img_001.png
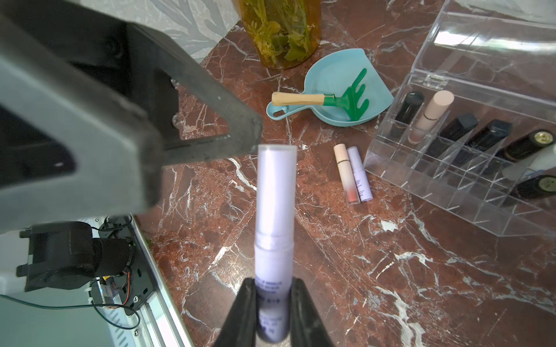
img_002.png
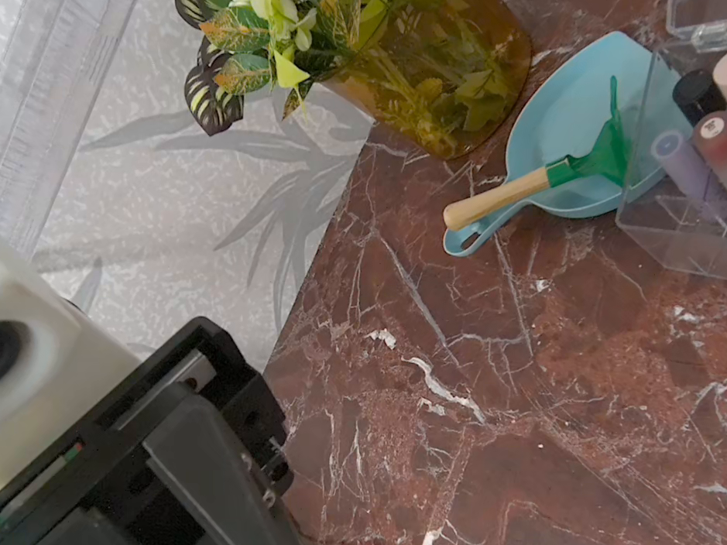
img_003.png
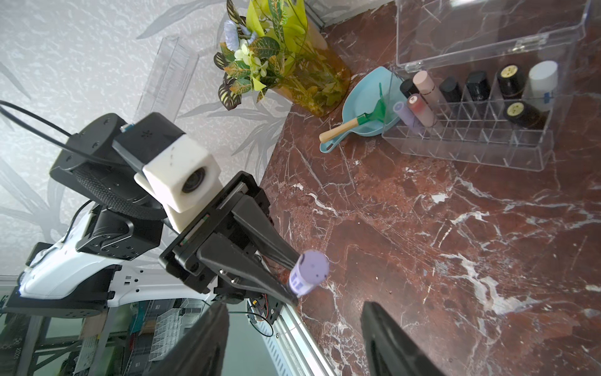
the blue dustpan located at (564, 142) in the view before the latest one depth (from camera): 18.6 inches.
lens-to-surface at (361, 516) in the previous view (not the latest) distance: 19.8 inches.
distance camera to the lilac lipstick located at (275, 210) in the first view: 3.2 inches.
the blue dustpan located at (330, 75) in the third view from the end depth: 14.8 inches.
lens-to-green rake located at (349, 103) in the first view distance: 13.4 inches.
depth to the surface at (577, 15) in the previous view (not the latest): 20.4 inches.
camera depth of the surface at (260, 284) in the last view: 6.1 inches.
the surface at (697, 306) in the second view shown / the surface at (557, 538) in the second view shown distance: 6.8 inches.
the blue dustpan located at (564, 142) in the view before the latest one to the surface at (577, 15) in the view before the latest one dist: 4.9 inches.
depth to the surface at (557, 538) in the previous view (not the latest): 13.8 inches.
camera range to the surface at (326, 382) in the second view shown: 24.7 inches.
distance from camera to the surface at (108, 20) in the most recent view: 20.3 inches.
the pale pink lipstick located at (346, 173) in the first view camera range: 11.8 inches.
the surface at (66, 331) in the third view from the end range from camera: 15.5 inches.
